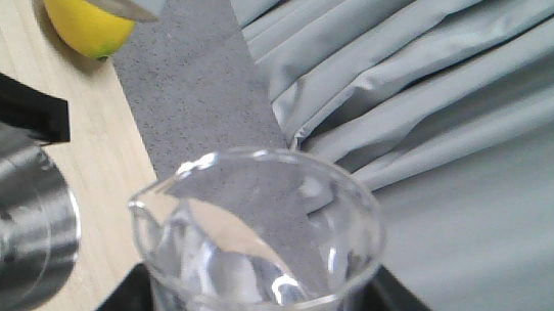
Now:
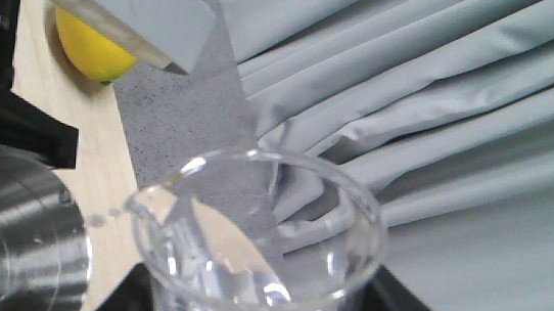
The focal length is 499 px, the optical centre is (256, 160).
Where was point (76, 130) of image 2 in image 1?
[65, 102]
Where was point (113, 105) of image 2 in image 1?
[115, 82]
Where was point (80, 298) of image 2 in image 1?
[71, 257]
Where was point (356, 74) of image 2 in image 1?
[364, 21]
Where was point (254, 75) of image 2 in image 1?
[260, 37]
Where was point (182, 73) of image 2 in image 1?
[152, 17]
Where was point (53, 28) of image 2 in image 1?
[42, 9]
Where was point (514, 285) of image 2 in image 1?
[552, 218]
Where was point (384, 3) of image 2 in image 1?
out of view
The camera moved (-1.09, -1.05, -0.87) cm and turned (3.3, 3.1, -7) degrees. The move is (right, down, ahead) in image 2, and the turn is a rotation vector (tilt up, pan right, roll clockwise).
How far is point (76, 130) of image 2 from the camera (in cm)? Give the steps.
In image 1: (65, 102)
Lens distortion: small
With the camera's turn undone = (65, 102) rotated by (-3.3, -3.1, 7) degrees = (42, 105)
Parallax in x = 42 - 76 = -34 px
Pixels from centre = 42 - 256 = -214 px
Depth = (focal length * move right - pixels from centre * move ahead) / parallax = (499 * (-1.09) - (-214) * (-0.87)) / (-34) = (-543.91 - 186.18) / (-34) = -730.09 / (-34) = 21.5 cm
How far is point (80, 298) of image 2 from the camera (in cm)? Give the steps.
In image 1: (71, 257)
Lens distortion: small
With the camera's turn undone = (71, 257) rotated by (-3.3, -3.1, 7) degrees = (25, 264)
Parallax in x = 25 - 80 = -55 px
Pixels from centre = 25 - 256 = -231 px
Depth = (focal length * move right - pixels from centre * move ahead) / parallax = (499 * (-1.09) - (-231) * (-0.87)) / (-55) = (-543.91 - 200.97) / (-55) = -744.88 / (-55) = 13.5 cm
